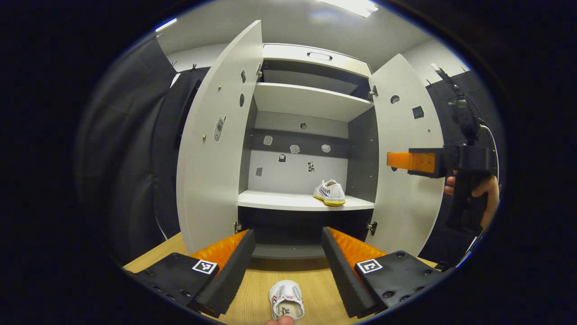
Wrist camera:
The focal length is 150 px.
Distance, the surface at x=299, y=229 to the surface at x=235, y=251 (cm)? Leave out the unit.

54.0

Is it the shoe cabinet at x=311, y=99 or the surface at x=252, y=82 that's farther from the camera?

shoe cabinet at x=311, y=99

Kindly provide the distance between the surface at x=376, y=111 and the surface at x=287, y=159. Use cm. Leave out the unit.

45.2

